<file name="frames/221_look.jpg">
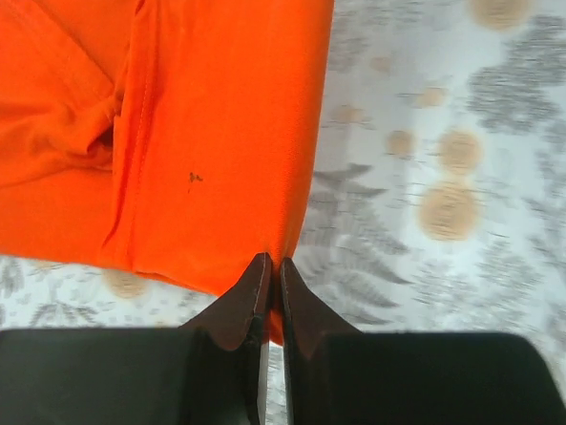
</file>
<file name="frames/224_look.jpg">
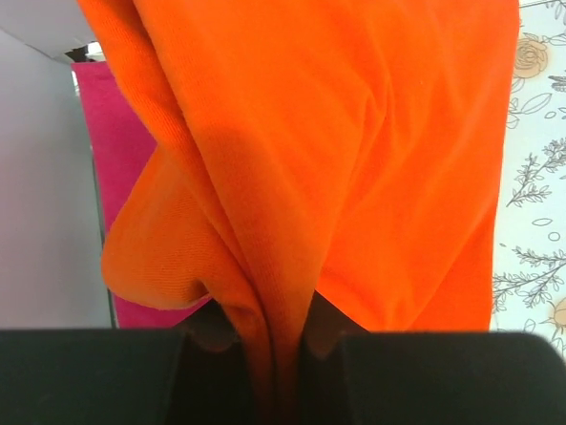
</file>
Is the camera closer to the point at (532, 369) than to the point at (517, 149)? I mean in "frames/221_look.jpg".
Yes.
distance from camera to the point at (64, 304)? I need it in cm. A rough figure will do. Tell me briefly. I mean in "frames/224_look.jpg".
Depth: 25 cm.
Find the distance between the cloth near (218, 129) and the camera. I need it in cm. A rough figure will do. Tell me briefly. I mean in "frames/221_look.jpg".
Estimated at 26 cm.
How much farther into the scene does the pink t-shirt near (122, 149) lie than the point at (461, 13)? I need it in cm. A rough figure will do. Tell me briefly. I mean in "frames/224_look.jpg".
Looks like 5 cm.
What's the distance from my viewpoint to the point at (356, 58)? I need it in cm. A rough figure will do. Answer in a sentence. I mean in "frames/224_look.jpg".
Its depth is about 16 cm.
